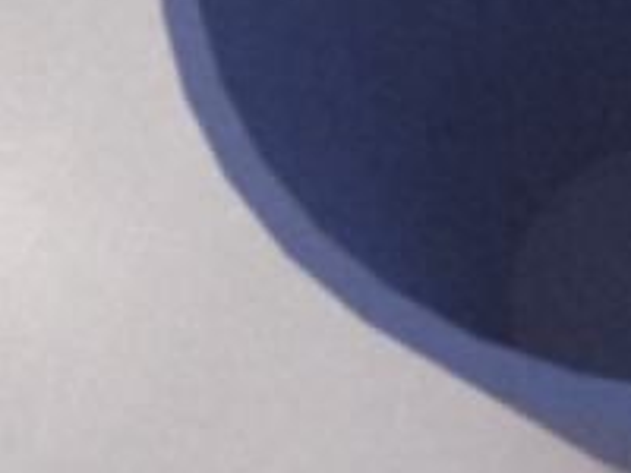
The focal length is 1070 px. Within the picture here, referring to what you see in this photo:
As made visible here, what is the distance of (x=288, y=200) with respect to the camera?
0.261ft

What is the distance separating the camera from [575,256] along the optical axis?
0.606 feet

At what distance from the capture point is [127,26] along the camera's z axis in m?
0.233

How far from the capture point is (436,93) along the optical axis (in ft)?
0.473
